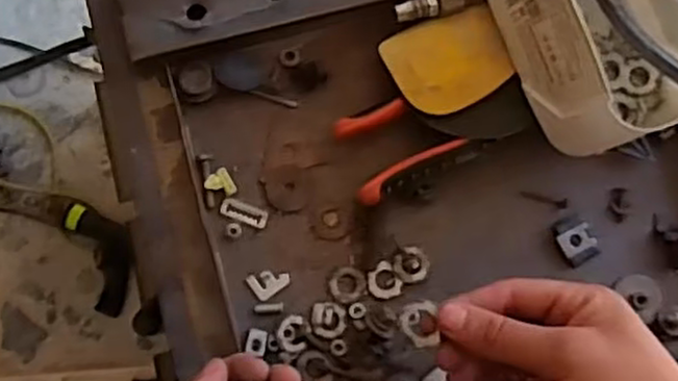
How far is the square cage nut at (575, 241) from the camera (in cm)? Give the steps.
Edge pixels: (561, 218), (586, 262)
Real size ≈ 3.1 cm
Size in the image = √((586 − 561)² + (262 − 218)²) = 51 px
Focal length ≈ 760 px
Depth = focal length × real size / size in the image = 760 × 3.1 / 51 = 46.2 cm
